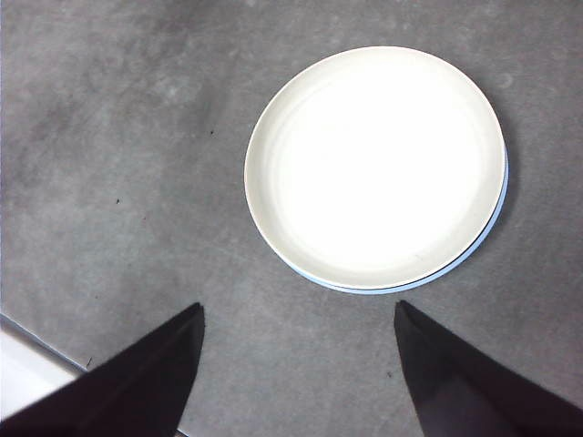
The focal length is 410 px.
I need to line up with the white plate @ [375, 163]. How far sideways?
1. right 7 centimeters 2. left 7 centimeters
1.
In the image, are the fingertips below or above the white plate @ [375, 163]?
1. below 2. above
1.
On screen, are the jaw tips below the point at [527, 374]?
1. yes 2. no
2.
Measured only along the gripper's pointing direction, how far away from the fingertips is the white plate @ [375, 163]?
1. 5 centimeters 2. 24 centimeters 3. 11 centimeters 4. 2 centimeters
2.
